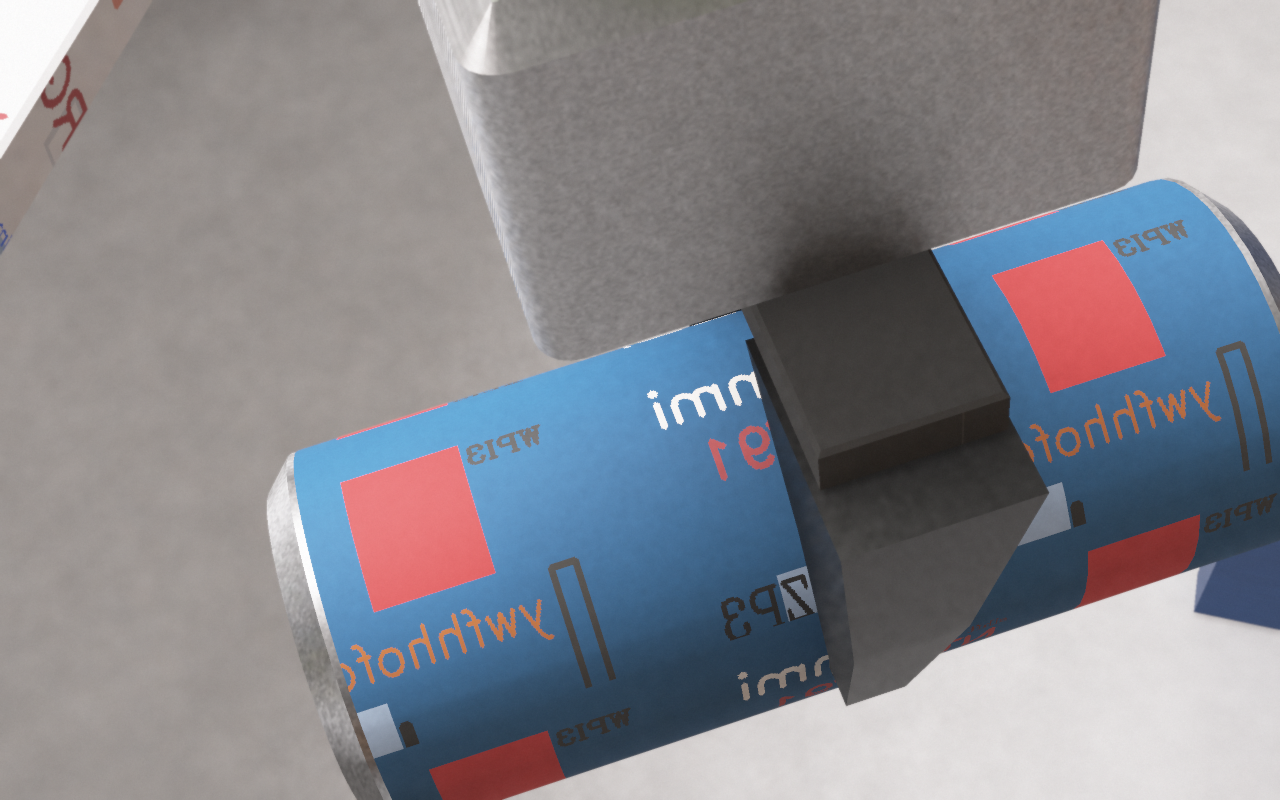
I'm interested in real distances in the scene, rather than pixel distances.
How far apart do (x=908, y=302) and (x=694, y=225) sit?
0.082 ft

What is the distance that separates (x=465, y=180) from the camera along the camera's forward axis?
1708 millimetres

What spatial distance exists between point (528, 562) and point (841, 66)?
0.10 meters

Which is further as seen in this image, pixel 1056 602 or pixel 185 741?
pixel 185 741

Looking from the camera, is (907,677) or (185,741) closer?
(907,677)

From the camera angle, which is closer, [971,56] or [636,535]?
[971,56]

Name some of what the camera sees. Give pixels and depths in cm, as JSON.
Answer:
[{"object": "can", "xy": [672, 527], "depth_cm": 22.7}]

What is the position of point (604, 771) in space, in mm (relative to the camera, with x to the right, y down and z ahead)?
(-26, 274, 1363)

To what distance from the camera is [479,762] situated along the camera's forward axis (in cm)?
23.2

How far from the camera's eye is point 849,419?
16.4 centimetres

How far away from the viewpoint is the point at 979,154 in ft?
0.53

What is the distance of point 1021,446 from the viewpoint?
16.7cm

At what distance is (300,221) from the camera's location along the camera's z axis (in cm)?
168.2

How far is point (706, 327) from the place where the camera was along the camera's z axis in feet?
0.81

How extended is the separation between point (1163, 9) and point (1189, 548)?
66.52 inches

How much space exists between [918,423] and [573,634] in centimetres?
7.7

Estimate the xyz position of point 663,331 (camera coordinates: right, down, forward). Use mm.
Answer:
(2, -6, 167)

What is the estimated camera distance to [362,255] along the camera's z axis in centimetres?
165.7
